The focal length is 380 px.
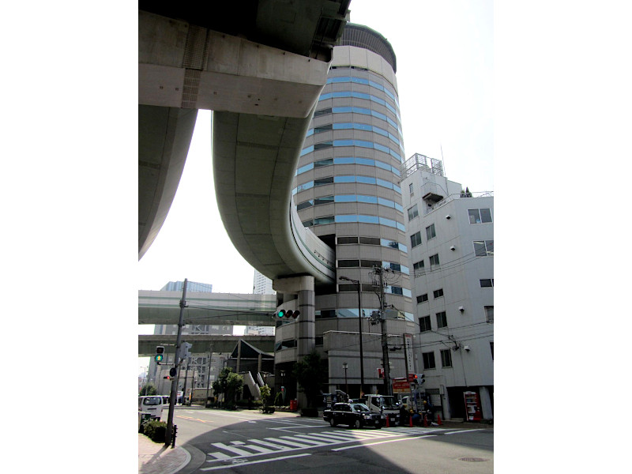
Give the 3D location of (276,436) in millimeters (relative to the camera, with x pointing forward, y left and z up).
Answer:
(18047, 1872, -9548)

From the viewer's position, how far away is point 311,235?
46094mm

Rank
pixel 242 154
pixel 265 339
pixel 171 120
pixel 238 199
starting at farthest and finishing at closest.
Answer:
pixel 265 339
pixel 238 199
pixel 242 154
pixel 171 120

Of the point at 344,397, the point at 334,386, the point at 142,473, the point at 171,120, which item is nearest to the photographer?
the point at 142,473

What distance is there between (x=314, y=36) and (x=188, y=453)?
46.6 ft

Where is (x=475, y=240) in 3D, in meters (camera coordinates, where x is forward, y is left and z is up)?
(39.12, -16.60, -0.37)

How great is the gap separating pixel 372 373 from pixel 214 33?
134 feet

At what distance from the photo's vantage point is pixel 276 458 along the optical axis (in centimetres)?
1197

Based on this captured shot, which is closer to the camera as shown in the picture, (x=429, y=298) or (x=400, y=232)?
(x=429, y=298)

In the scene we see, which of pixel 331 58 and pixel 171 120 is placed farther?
pixel 171 120

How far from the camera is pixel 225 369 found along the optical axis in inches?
2207

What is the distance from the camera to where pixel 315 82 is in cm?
1007

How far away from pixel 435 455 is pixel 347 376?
30912 mm

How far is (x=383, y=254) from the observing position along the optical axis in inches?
2109

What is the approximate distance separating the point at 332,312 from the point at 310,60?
43.3m

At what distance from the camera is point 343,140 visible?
5859 centimetres

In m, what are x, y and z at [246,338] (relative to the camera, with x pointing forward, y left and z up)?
(68.38, 12.54, -18.41)

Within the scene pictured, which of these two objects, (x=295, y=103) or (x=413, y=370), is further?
(x=413, y=370)

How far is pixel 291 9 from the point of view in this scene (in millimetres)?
8875

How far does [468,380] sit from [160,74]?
36072 millimetres

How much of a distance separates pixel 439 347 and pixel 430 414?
11.1 m

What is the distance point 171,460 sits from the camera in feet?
39.8

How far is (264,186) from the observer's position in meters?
23.0
